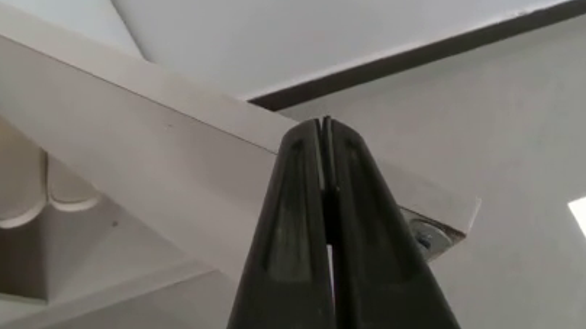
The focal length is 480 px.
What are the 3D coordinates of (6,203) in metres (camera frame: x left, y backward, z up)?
(0.390, -0.638, -0.053)

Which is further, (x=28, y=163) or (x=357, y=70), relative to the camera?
(x=357, y=70)

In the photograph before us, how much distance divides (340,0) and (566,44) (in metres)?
0.541

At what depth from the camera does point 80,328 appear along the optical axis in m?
0.958

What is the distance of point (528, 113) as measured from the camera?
0.972 metres

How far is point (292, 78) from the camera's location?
1.013 meters

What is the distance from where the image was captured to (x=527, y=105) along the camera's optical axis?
3.211ft

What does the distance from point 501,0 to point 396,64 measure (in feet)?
0.779

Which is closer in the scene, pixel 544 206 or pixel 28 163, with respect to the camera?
pixel 28 163

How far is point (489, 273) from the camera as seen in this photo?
2.835 ft

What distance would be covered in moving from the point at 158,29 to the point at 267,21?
186 millimetres

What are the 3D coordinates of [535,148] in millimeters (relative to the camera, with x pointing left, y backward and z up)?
(-484, -945, 32)

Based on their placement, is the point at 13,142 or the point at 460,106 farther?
the point at 460,106

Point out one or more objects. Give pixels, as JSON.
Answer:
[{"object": "handle", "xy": [428, 235]}]

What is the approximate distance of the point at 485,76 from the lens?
3.304ft

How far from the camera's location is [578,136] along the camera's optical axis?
94.8 cm

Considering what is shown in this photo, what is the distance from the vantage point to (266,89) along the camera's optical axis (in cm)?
101.6

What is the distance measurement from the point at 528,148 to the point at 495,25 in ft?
0.903
